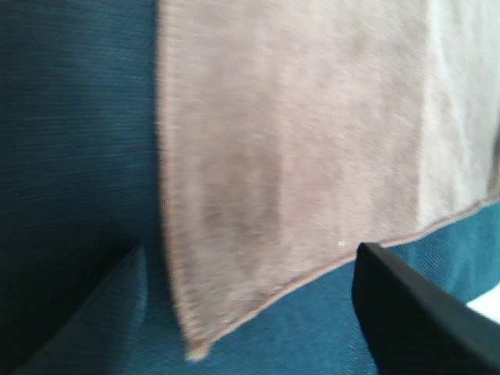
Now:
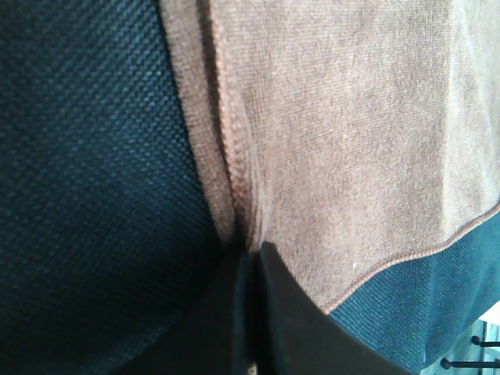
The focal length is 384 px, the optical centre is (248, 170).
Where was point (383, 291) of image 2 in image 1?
hidden
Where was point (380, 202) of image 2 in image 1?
[369, 194]
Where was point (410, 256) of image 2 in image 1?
[393, 242]
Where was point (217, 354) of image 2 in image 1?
on the gripper
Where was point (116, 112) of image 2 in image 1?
moved
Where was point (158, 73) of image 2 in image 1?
moved
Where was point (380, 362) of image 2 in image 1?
on the gripper
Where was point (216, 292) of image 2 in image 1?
on the gripper
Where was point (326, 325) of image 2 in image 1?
on the gripper
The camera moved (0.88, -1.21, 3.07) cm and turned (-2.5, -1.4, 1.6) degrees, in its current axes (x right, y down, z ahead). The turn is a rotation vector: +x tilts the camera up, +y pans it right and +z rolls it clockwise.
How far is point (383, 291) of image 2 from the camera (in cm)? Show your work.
Match in image 1: hidden, so can't triangulate
Depth ~ 18.0 cm
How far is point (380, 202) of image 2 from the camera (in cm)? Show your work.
Match in image 1: (369, 194)
Lens distortion: small
With the camera's turn undone = (369, 194) rotated by (2.5, 1.4, -1.6) degrees = (380, 174)
Parallax in y = 174 - 202 = -28 px
Pixels from centre = 174 - 170 = 4 px
Depth = (focal length * move down - pixels from centre * move ahead) / parallax = (384 * (-1.21) - 4 * 3.07) / (-28) = (-464.64 - 12.28) / (-28) = -476.92 / (-28) = 17.0 cm
